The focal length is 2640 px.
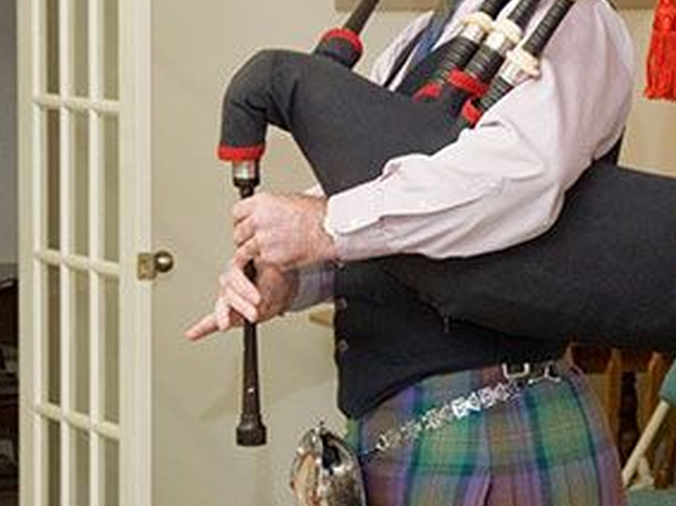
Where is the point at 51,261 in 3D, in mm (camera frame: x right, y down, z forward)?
(-677, 19, 6264)

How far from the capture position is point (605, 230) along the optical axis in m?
2.85

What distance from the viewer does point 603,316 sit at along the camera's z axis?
2857mm

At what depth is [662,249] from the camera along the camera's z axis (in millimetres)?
2848

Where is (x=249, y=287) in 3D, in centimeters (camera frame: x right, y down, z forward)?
(-10, 4, 290)

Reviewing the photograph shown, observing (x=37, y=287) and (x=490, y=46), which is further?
(x=37, y=287)

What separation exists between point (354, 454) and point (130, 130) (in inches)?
112

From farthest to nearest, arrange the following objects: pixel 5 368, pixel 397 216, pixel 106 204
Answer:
1. pixel 5 368
2. pixel 106 204
3. pixel 397 216

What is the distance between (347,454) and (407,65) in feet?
1.52

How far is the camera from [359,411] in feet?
10.0

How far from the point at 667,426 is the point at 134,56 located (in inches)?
62.0

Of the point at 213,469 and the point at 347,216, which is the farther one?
the point at 213,469

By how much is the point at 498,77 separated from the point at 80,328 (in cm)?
350

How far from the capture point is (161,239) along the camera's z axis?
646 cm

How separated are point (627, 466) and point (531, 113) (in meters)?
3.33

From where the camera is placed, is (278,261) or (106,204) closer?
(278,261)

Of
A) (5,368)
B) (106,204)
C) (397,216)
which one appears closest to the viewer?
(397,216)

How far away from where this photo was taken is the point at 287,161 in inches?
257

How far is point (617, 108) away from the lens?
2.89 metres

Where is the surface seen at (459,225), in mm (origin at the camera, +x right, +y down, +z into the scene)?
(127, -29, 2761)

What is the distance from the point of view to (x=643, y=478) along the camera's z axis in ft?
20.0

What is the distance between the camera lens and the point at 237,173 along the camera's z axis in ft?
9.49

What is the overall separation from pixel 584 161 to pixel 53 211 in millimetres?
3606
